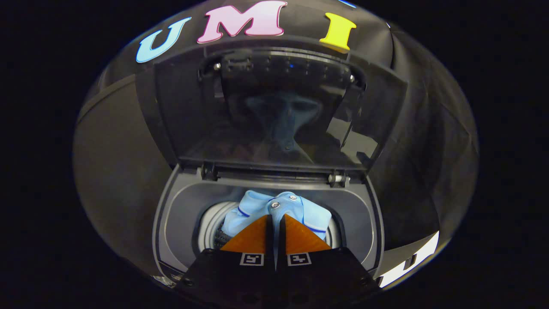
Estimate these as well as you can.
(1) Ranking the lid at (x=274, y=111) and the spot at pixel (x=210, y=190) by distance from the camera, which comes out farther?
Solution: spot at pixel (x=210, y=190)
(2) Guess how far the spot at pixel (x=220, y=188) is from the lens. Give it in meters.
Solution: 0.195
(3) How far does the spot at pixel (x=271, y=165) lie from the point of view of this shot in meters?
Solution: 0.217
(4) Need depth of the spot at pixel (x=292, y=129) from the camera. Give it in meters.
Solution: 0.183
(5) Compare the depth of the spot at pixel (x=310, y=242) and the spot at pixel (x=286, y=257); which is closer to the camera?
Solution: spot at pixel (x=286, y=257)
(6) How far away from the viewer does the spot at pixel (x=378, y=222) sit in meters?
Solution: 0.160
